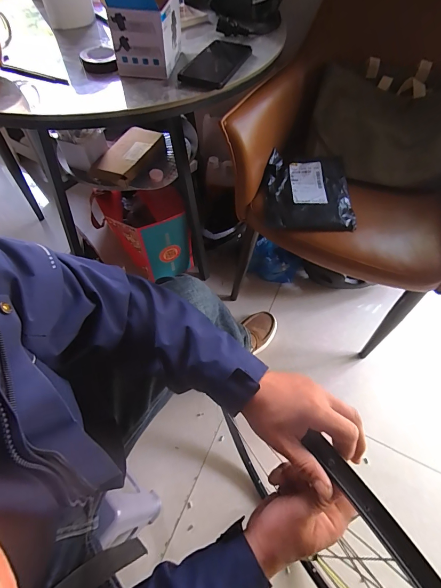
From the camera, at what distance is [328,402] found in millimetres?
367

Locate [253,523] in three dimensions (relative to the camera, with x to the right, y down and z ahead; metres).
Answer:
(0.037, 0.265, 0.392)

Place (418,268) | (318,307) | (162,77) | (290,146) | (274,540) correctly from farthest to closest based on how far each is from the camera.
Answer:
1. (318,307)
2. (290,146)
3. (418,268)
4. (162,77)
5. (274,540)

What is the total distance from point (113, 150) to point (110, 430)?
0.661m

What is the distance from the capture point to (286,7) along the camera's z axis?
70.5 centimetres

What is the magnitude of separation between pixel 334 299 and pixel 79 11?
106.9cm

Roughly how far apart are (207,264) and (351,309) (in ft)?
1.660

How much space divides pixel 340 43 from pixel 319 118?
0.543 ft

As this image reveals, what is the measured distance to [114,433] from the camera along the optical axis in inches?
19.03

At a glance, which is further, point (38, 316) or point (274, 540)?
point (274, 540)

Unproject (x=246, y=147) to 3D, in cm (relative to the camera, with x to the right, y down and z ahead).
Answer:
(5.4, -31.2, 63.1)

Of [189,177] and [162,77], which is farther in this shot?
[189,177]

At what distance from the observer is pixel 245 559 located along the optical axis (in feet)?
1.247

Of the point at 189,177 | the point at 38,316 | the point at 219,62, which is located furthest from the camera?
the point at 189,177

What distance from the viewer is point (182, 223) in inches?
35.67

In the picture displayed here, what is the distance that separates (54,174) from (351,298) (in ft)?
3.232

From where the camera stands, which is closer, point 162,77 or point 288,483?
point 288,483

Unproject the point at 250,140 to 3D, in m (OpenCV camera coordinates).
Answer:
(0.065, -0.334, 0.642)

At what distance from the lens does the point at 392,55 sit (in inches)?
26.24

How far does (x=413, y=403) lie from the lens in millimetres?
967

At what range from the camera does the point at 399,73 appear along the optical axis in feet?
2.230

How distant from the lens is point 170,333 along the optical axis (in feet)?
1.291

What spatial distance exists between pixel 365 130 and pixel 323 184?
0.582 ft
